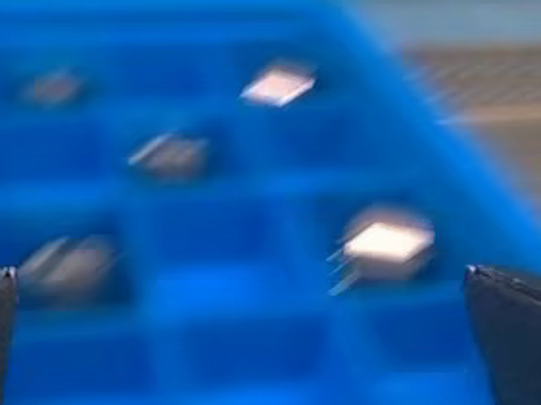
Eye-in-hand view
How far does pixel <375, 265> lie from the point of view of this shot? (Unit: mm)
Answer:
About 251 millimetres.
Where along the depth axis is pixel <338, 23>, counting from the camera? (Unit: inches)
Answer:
It's roughly 13.4 inches from the lens.
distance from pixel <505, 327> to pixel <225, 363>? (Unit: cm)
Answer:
I get 12.8 centimetres.
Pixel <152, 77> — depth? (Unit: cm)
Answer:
Its depth is about 33.1 centimetres.
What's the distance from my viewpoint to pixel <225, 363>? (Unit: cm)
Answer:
It's about 21.4 centimetres away.
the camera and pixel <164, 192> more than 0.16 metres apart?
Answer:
Yes
